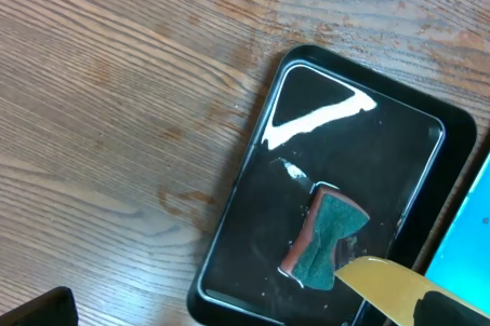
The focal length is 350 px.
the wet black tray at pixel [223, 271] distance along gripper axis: 21.3 centimeters.
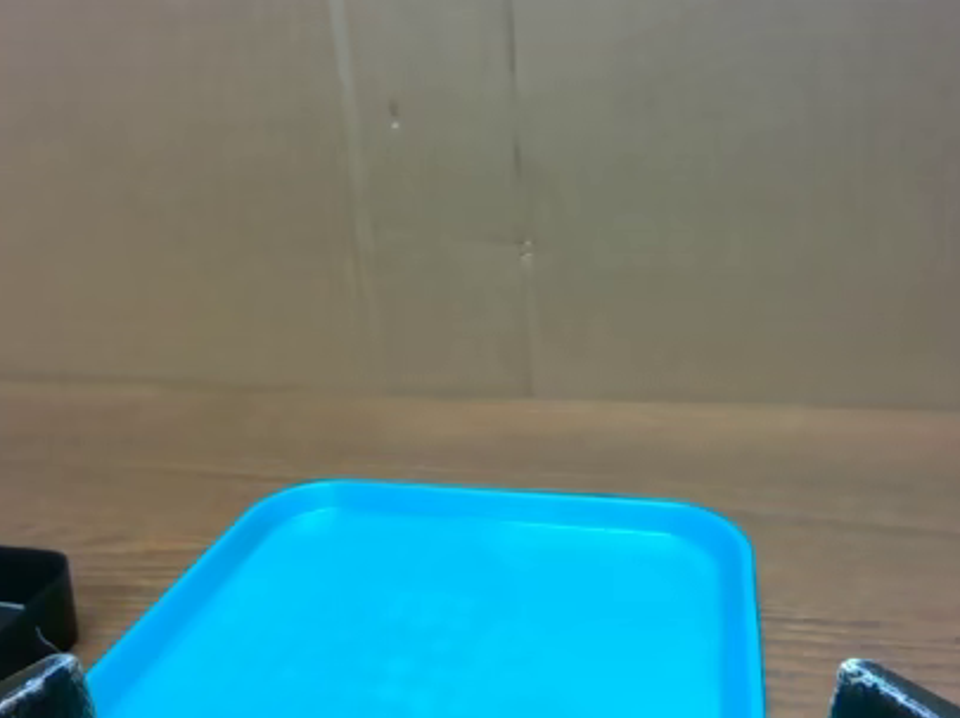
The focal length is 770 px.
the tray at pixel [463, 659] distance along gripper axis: 21.3 centimeters.
